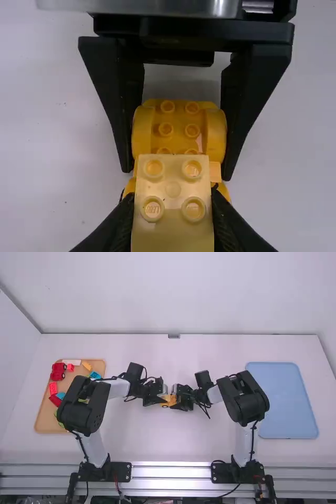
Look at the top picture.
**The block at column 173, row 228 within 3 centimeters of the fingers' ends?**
yes

